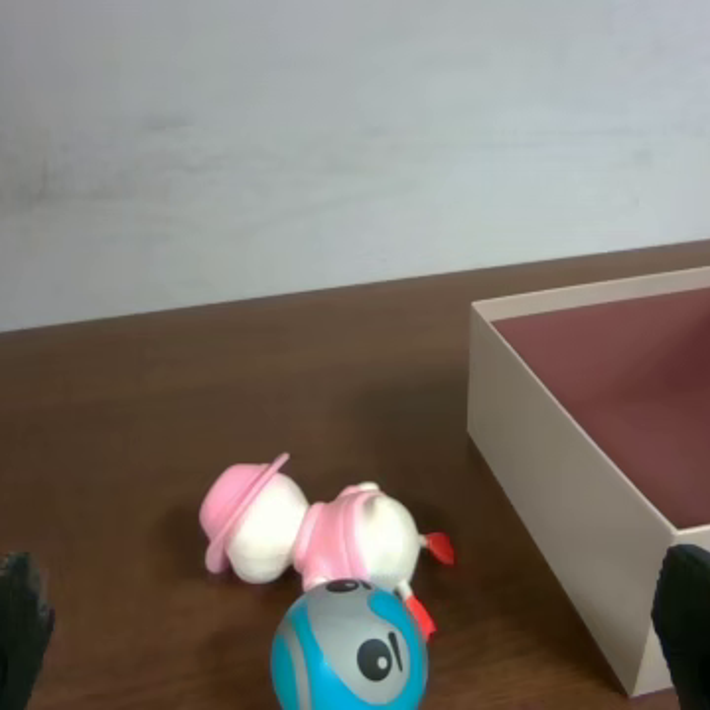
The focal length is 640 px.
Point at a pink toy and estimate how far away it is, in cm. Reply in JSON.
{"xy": [348, 539], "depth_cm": 28.4}
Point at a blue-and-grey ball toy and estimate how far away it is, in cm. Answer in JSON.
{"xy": [348, 643], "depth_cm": 21.9}
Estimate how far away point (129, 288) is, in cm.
60.6
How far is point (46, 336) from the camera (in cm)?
58.5
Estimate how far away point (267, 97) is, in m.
0.549
